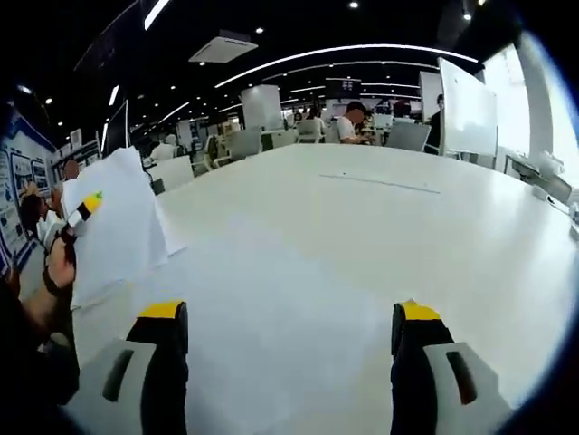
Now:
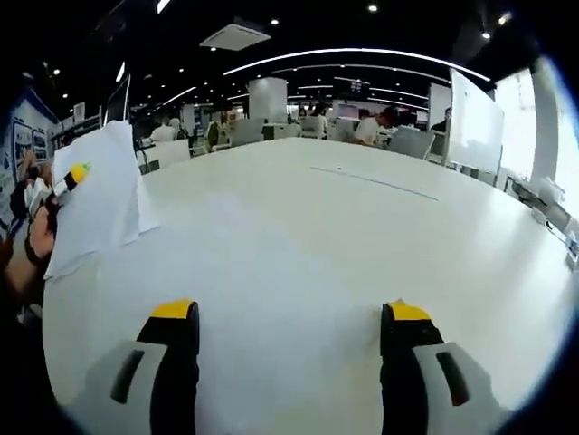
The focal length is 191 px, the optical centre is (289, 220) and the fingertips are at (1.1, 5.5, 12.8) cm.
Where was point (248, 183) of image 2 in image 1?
[260, 198]
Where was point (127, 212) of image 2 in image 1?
[150, 237]
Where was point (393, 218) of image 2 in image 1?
[399, 217]
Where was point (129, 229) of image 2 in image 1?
[155, 254]
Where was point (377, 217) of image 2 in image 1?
[384, 218]
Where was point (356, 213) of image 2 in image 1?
[365, 216]
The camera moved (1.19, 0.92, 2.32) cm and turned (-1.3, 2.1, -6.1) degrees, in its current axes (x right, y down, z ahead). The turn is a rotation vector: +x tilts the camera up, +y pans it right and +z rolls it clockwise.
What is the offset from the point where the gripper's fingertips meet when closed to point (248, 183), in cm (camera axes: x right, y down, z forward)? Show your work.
Same point in image 1: (260, 198)
Lens distortion: small
With the camera's turn undone = (260, 198) rotated by (1.3, -2.1, 6.1) degrees = (255, 190)
Parallax in x = 255 − 248 = 7 px, too small to triangulate
Estimated depth ≈ 34.4 cm
Right of the camera ≈ -7.7 cm
Down from the camera ≈ -6.8 cm
From the fingertips = (right, down, depth) − fingertips = (-7.7, -6.8, 34.4) − (1.1, 5.5, 12.8) = (-8.8, -12.3, 21.6) cm
Between the fingers? no
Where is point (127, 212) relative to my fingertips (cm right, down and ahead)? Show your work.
Same point in image 1: (150, 237)
Lens distortion: too large to triangulate
Estimated depth ≈ 20.0 cm
Right of the camera ≈ -23.3 cm
Down from the camera ≈ -1.1 cm
From the fingertips = (right, down, depth) − fingertips = (-23.3, -1.1, 20.0) − (1.1, 5.5, 12.8) = (-24.4, -6.6, 7.2) cm
Between the fingers? no
